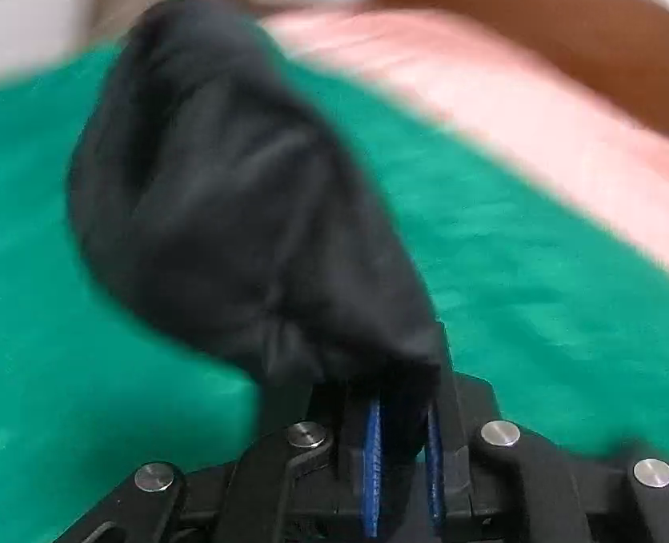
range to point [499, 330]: 24.3 inches
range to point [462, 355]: 21.9 inches
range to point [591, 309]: 29.1 inches
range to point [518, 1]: 60.5 inches
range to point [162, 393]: 15.6 inches
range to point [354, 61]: 49.5 inches
